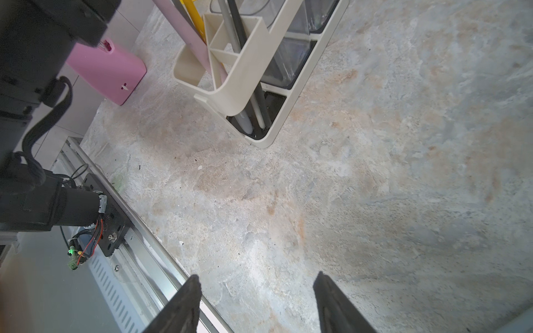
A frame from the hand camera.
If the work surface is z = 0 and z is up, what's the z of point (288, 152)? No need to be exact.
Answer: 0 in
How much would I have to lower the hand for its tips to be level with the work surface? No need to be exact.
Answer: 5 in
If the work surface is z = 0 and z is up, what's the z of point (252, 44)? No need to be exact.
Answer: 4 in
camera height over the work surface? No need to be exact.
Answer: 9 in
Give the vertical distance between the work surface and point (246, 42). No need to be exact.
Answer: 4 in
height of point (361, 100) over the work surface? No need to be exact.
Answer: 0 in
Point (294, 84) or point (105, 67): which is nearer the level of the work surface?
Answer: point (294, 84)
